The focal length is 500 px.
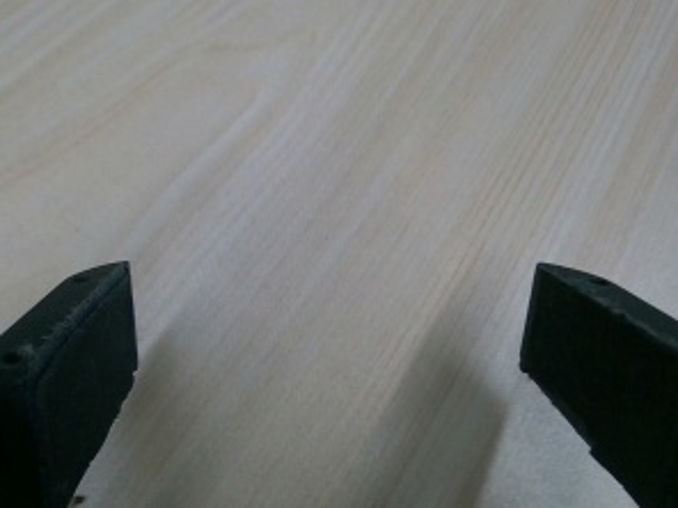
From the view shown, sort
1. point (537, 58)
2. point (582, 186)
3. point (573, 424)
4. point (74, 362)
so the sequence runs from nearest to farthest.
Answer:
point (74, 362) → point (573, 424) → point (582, 186) → point (537, 58)

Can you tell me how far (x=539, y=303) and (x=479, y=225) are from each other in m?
0.04

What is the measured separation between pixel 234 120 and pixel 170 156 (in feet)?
0.07

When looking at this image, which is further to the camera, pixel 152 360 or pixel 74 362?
pixel 152 360

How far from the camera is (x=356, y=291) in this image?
0.393ft

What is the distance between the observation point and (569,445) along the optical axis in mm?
111

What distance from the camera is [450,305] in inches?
4.78

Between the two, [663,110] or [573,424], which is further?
[663,110]

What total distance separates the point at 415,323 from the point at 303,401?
0.03 m

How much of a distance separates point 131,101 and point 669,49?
0.17m

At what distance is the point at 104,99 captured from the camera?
13.5 cm

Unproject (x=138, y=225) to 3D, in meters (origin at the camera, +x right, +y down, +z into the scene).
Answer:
(-0.050, -0.007, 0.119)

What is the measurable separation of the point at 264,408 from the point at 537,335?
5.6 cm

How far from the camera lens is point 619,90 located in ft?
0.53

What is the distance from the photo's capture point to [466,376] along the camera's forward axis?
0.375ft

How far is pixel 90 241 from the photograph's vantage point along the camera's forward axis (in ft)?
0.38

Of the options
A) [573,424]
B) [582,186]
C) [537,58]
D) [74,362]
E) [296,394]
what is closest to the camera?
[74,362]

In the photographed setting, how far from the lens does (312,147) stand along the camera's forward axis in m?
0.14

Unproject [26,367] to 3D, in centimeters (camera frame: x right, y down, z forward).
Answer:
(-3.8, 1.4, 5.7)

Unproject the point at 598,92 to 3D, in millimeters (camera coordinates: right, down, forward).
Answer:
(78, -49, 160)

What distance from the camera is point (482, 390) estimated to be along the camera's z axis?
0.372 ft

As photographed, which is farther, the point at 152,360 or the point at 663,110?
the point at 663,110

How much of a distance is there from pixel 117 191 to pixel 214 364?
53mm
